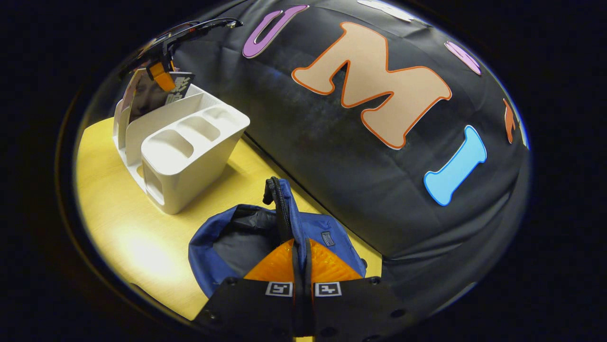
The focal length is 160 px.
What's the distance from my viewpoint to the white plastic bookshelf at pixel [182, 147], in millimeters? approx. 203 millimeters
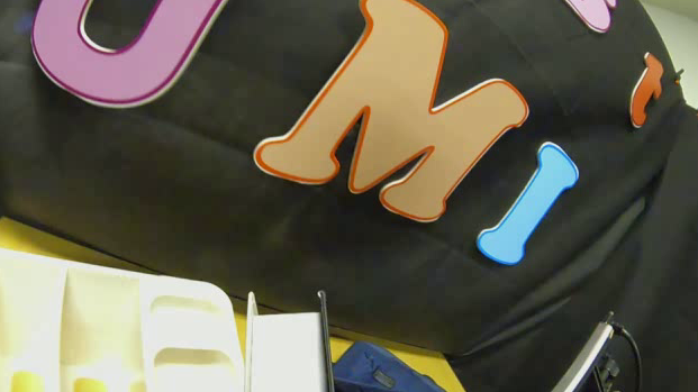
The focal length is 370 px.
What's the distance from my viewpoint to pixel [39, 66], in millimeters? approx. 307 millimeters
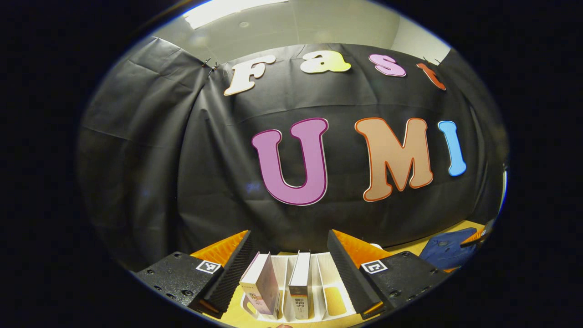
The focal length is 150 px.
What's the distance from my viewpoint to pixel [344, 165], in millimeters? approx. 450 millimeters
